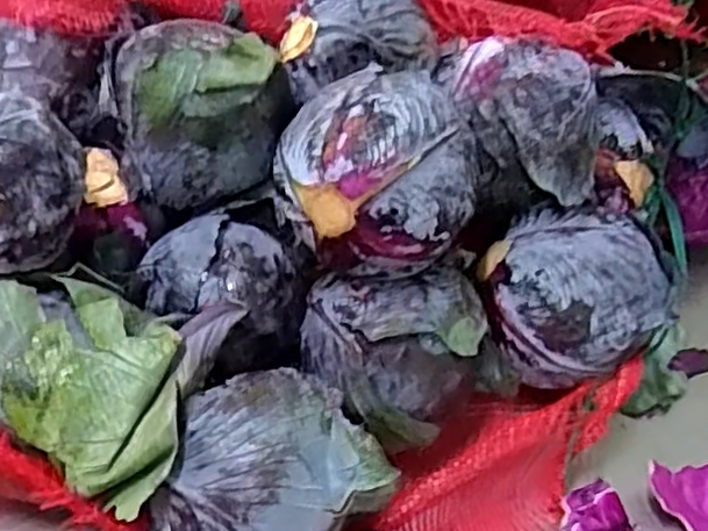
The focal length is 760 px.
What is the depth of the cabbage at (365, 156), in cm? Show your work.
Edges: (376, 64), (377, 273)
True size ~ 13.8 cm
Size in pixels = sqrt((377 - 376)**2 + (273 - 64)**2) = 209 px
Depth = focal length * true size / size in pixels = 760 * 13.8 / 209 = 50.2 cm
